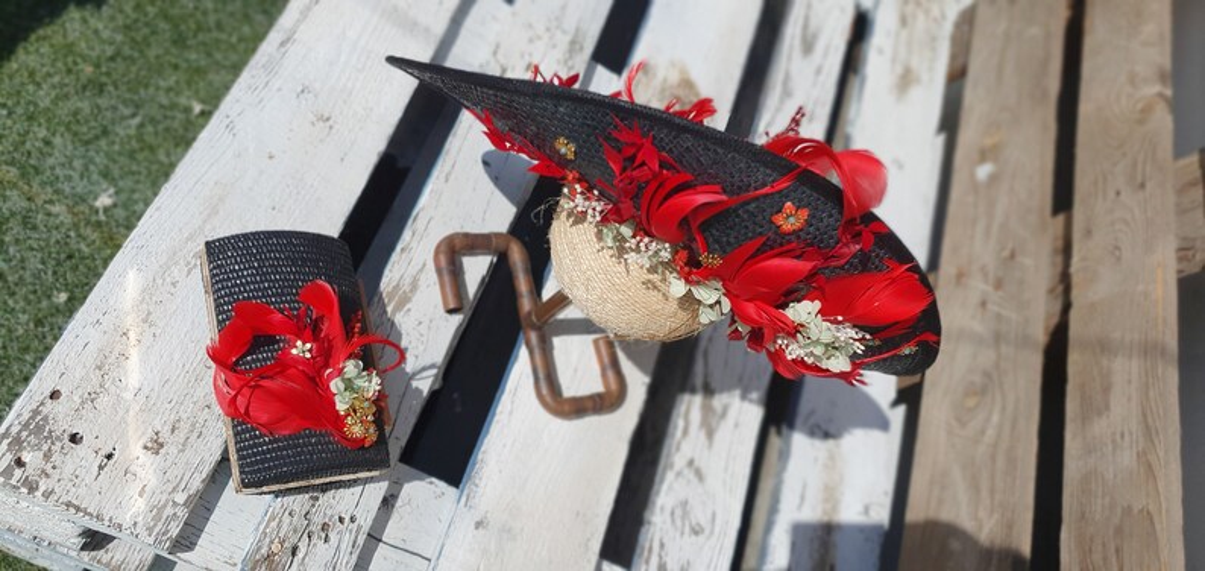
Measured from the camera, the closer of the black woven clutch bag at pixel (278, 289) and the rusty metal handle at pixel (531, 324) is the black woven clutch bag.
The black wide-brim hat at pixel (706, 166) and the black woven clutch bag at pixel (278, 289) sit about 338mm from each other.
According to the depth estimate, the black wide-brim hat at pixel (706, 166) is 750mm from the camera.
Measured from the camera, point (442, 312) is 1004mm away.
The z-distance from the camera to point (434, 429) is 1151mm.
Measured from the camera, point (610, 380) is 1062mm away.
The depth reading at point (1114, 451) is 1014mm.
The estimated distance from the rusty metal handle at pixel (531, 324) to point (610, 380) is 93mm.
